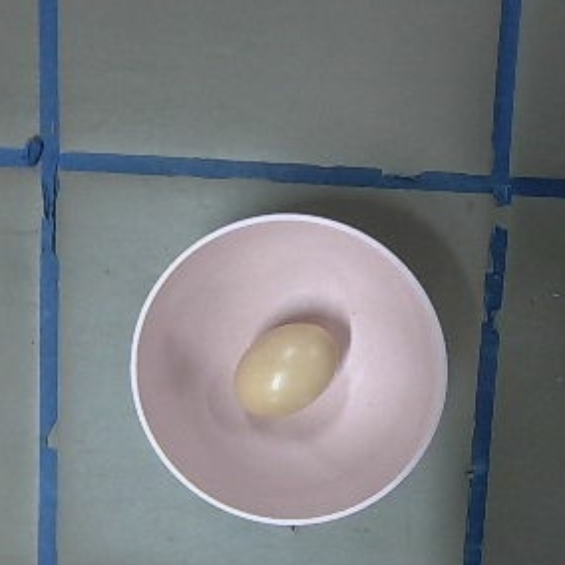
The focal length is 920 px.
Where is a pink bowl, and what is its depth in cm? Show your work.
Pixel: (313, 466)
Edges: (132, 370), (446, 370)
Size in pixels = 446 - 132 = 314 px
Real size ~ 15.3 cm
Distance = focal length * real size / size in pixels = 920 * 15.3 / 314 = 44.8 cm
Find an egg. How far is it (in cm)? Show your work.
Pixel: (287, 367)
Edges: (246, 409), (324, 330)
Size in pixels = sqrt((324 - 246)**2 + (409 - 330)**2) = 111 px
Real size ~ 5.8 cm
Distance = focal length * real size / size in pixels = 920 * 5.8 / 111 = 48.1 cm
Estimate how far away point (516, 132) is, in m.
0.479
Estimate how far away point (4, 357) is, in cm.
50.7
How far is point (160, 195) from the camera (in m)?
0.490
